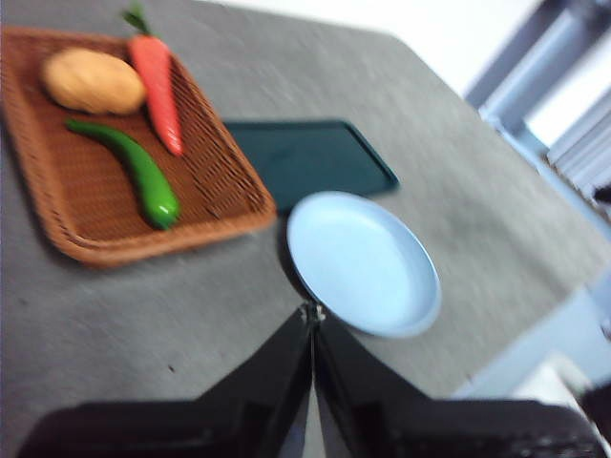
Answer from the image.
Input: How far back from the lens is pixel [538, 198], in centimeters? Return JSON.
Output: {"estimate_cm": 89.1}
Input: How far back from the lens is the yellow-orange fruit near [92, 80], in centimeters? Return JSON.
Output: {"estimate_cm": 42.8}
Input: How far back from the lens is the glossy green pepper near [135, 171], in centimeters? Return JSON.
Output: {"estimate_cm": 41.3}
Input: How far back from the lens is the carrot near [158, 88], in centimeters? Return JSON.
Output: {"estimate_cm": 47.5}
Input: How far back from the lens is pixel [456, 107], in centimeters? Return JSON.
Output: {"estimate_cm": 102.5}
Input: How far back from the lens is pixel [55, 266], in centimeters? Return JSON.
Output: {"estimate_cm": 35.7}
